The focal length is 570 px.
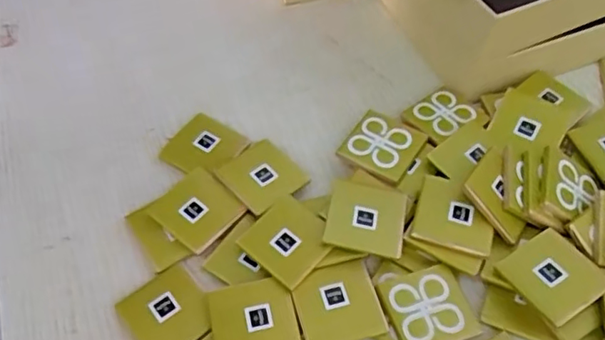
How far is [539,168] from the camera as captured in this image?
0.914 feet

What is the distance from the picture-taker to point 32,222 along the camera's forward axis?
28.6 cm

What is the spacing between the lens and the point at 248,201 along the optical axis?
11.19 inches

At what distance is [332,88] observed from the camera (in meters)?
0.343

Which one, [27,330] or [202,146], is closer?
[27,330]

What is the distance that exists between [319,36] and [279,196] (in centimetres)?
12.0

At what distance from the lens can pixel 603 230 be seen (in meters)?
0.262

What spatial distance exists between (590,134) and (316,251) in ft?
0.528

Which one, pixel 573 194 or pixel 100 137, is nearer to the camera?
pixel 573 194

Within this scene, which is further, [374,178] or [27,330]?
[374,178]

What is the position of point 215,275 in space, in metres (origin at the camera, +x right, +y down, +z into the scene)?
(-0.041, 0.050, 0.269)

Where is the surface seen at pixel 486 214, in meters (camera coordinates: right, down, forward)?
(0.085, 0.021, 0.263)

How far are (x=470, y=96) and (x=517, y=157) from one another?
0.057 metres

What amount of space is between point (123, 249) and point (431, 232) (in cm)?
14.8

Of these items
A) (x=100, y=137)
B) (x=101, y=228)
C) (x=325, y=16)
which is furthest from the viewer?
(x=325, y=16)

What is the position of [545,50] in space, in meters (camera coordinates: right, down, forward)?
(0.135, -0.066, 0.318)

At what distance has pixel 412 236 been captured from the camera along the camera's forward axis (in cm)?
26.3

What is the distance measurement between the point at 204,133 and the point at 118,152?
48 millimetres

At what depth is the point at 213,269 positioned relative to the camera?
27.0 cm

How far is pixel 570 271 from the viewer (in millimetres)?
251

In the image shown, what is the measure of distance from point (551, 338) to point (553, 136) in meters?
0.104

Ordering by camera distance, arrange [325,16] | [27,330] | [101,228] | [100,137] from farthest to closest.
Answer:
[325,16], [100,137], [101,228], [27,330]

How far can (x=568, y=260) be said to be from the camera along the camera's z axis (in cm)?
25.5
